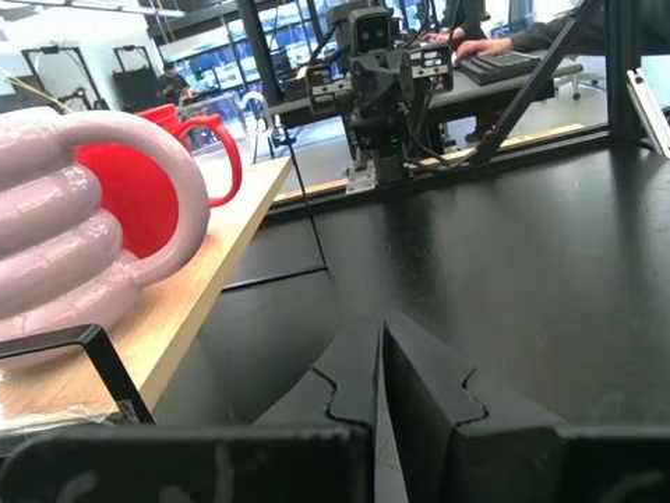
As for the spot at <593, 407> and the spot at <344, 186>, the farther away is the spot at <344, 186>.
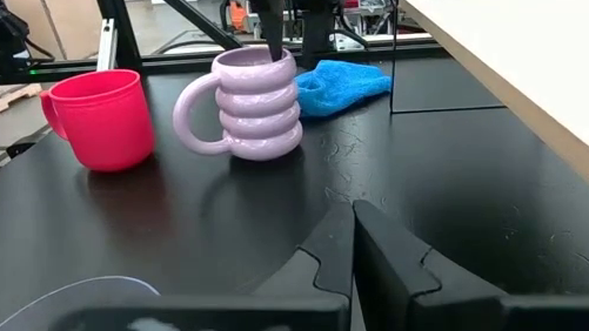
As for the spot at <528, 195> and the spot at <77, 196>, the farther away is the spot at <77, 196>.
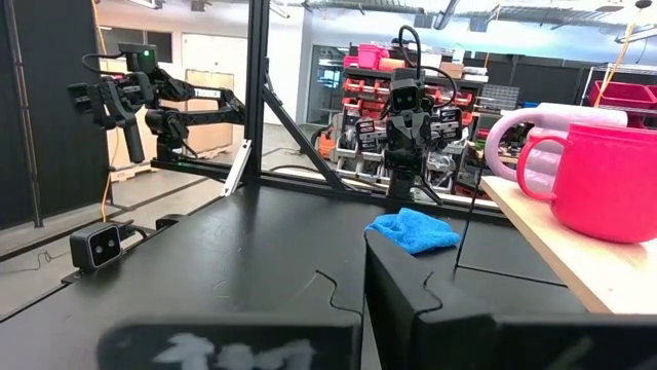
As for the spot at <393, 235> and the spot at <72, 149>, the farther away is the spot at <72, 149>.
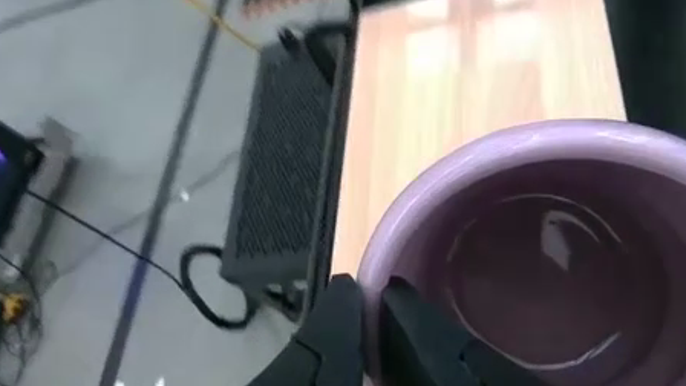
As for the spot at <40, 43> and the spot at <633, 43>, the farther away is the spot at <40, 43>.
